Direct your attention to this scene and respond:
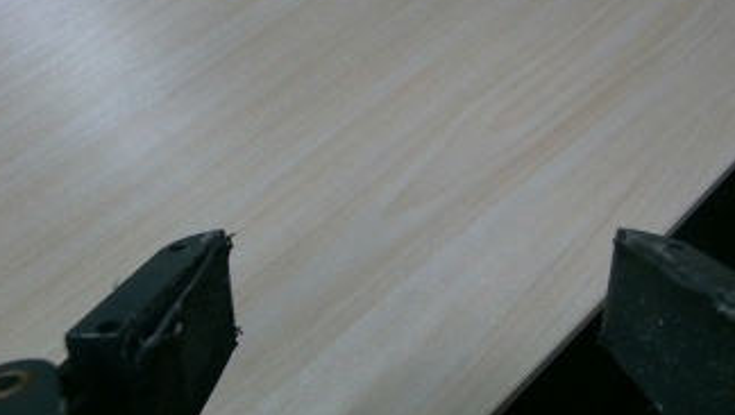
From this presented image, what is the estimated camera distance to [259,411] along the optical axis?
5.44 inches

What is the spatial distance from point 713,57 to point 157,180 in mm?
218

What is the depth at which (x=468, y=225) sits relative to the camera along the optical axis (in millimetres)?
160

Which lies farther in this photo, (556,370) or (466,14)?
(466,14)

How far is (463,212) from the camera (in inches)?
6.42

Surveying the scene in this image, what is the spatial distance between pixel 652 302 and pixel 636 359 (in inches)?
0.46

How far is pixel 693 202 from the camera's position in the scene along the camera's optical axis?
151 millimetres

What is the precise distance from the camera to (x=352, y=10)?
0.235 m

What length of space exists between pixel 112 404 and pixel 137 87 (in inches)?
7.79

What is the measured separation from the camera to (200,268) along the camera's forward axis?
0.084 m

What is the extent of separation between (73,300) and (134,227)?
3.2 cm

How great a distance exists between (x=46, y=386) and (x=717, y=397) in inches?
3.53

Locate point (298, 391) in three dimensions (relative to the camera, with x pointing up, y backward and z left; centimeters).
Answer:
(-5.2, -14.0, 2.0)

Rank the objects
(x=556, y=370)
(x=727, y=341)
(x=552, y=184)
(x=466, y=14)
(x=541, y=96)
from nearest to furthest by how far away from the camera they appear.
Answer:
1. (x=727, y=341)
2. (x=556, y=370)
3. (x=552, y=184)
4. (x=541, y=96)
5. (x=466, y=14)

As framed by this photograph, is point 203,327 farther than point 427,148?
No

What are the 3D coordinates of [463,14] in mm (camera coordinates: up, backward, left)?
(86, -220, -43)

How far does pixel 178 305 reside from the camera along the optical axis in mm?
75

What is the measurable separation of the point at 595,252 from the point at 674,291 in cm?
7.5

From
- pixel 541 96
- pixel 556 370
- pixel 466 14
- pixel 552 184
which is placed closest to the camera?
pixel 556 370

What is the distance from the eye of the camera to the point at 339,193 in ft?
0.578

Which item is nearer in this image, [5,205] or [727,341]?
[727,341]

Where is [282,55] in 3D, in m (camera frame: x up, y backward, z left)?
(0.068, -0.225, 0.038)

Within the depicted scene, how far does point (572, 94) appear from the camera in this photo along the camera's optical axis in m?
0.183
